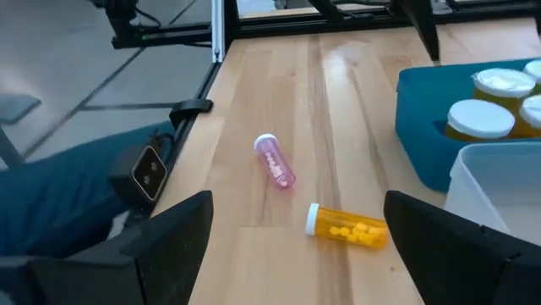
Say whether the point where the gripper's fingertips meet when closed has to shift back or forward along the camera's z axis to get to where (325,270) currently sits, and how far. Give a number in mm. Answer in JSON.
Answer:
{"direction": "forward", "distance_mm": 103}

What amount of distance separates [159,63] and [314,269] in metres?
2.852

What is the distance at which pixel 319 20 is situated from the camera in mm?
568

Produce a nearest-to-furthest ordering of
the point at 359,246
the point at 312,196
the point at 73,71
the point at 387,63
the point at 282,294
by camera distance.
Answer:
1. the point at 282,294
2. the point at 359,246
3. the point at 312,196
4. the point at 387,63
5. the point at 73,71

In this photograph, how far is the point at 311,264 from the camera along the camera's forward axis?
21.7 centimetres

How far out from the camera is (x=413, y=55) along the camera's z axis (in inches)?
18.00

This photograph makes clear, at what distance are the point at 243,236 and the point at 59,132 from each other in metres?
2.267

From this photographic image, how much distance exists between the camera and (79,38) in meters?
3.471

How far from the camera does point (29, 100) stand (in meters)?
0.665

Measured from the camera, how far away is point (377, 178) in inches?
10.78

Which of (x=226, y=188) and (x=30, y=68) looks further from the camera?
(x=30, y=68)

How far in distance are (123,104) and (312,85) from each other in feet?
6.929

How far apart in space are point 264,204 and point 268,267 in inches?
2.44

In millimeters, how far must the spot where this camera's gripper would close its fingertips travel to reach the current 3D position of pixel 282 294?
127

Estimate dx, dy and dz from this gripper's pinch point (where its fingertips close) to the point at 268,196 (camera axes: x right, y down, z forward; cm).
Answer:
(-1.4, 2.3, 16.3)

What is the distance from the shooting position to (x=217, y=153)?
326 millimetres

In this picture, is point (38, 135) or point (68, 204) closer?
point (68, 204)

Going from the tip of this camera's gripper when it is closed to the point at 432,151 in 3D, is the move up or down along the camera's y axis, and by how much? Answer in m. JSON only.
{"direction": "up", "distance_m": 0.021}

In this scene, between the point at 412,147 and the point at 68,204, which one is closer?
the point at 412,147

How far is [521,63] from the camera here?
28.3 cm

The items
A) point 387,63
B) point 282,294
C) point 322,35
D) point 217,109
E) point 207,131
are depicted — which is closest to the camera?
point 282,294

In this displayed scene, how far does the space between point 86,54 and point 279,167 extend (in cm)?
361.2

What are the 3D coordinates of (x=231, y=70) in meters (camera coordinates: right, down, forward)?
(-0.072, -0.147, 0.486)

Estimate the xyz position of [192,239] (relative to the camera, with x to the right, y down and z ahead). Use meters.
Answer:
(-0.025, 0.027, 0.086)

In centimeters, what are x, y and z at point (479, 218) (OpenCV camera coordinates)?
(13.6, 4.2, 17.7)

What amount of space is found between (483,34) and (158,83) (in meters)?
2.319

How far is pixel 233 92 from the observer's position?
0.428 metres
